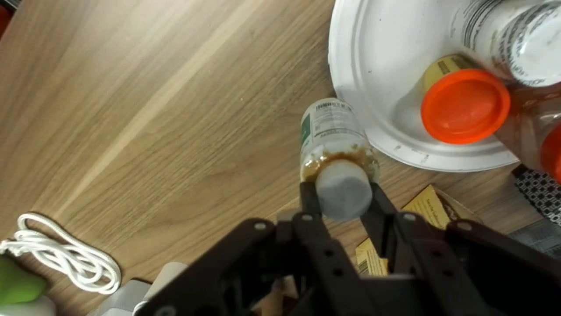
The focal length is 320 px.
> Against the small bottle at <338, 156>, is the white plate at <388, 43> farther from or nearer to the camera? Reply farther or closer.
Farther
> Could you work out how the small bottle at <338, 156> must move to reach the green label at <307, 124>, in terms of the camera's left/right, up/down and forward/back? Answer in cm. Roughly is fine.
Left by 1 cm, up by 2 cm, forward by 5 cm
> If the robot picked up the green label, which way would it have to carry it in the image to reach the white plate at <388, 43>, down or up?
Up
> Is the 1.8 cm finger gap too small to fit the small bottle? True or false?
True
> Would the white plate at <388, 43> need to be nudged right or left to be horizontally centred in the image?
Left
